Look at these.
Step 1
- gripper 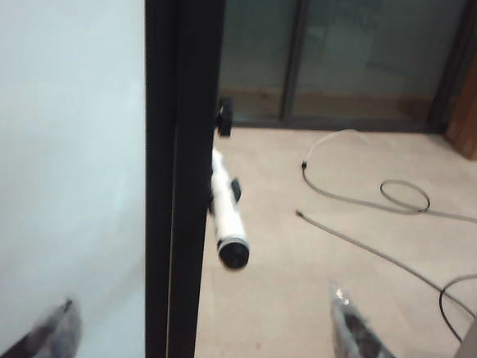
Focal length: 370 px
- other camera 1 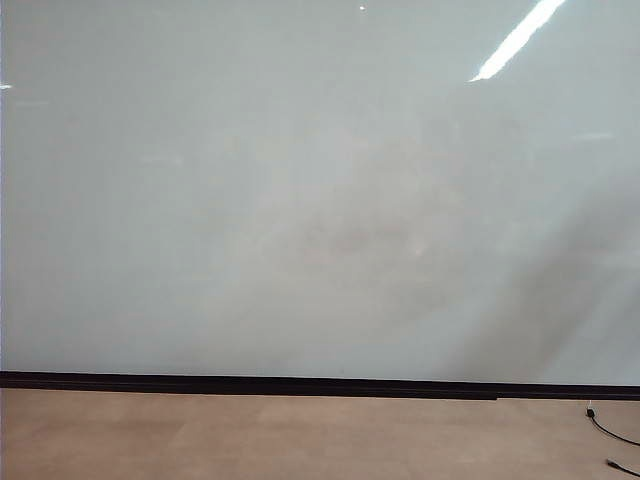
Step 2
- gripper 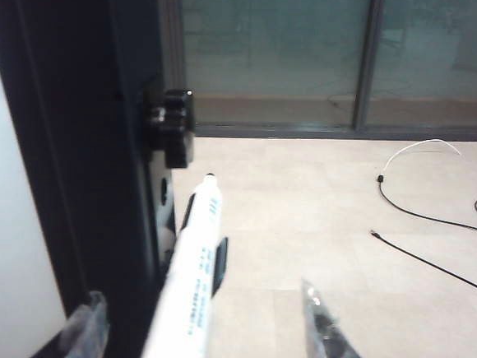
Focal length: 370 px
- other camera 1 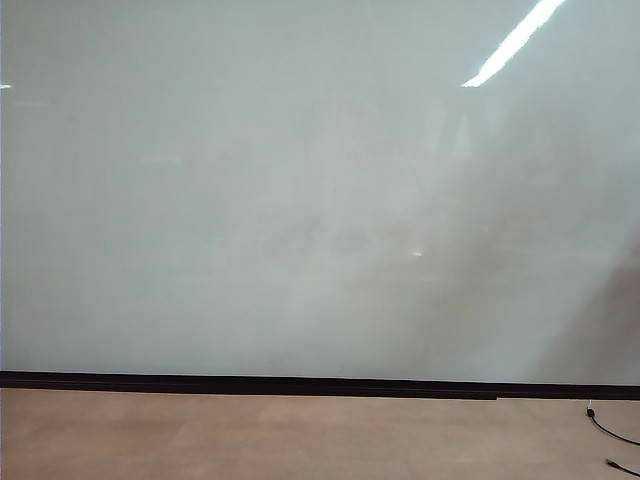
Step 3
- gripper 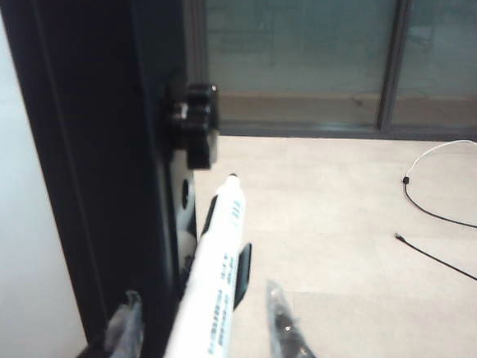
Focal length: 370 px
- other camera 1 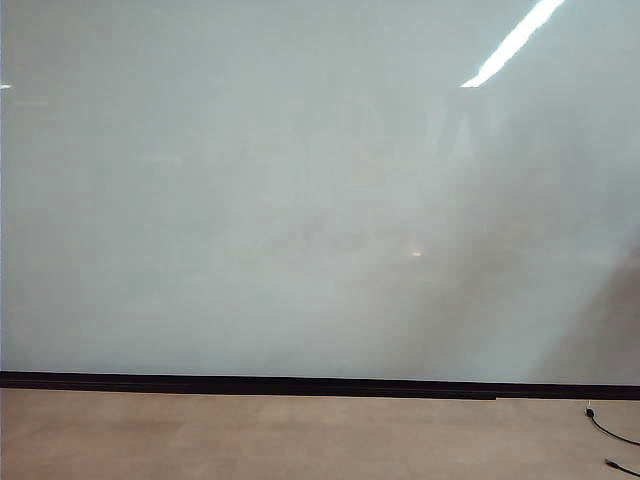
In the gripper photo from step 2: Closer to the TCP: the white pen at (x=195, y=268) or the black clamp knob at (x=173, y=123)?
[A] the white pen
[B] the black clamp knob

[A] the white pen

